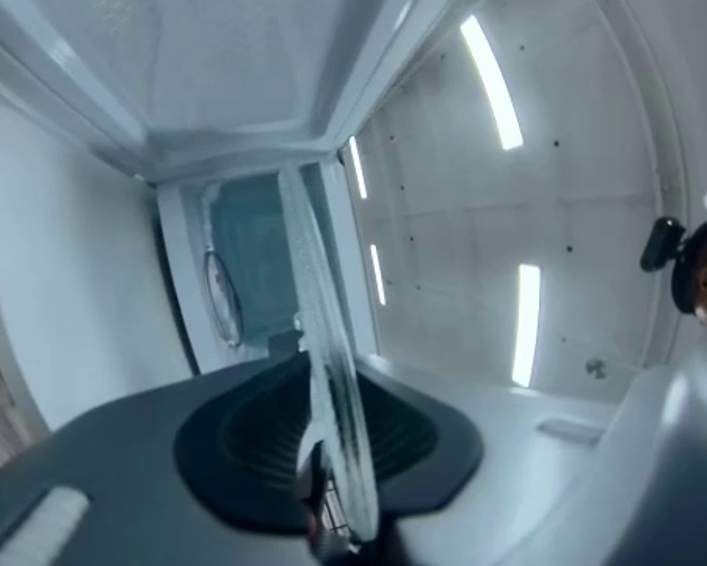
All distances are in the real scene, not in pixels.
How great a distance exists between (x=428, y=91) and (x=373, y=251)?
342.3 centimetres

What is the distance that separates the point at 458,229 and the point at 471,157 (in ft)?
3.317

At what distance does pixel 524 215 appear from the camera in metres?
2.334

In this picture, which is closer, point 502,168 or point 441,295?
point 502,168

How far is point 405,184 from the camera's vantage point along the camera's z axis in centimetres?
401.5

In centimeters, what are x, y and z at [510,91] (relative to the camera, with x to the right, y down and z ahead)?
(124.0, -132.8, 127.3)

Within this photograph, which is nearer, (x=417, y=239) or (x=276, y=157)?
(x=276, y=157)

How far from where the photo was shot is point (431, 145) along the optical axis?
125.51 inches

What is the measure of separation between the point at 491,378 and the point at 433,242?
2228mm

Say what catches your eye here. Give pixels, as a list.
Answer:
- plate (325,320)

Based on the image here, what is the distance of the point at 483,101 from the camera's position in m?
2.204

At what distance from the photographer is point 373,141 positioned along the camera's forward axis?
440.4 centimetres

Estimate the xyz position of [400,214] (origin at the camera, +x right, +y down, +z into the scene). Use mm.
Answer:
(918, -1288, 4367)

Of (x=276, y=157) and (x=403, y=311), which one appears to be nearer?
(x=276, y=157)

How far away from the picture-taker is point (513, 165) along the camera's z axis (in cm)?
224.1

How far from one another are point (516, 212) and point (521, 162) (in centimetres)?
55.5

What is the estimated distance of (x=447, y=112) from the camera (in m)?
2.712

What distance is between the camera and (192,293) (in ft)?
0.832
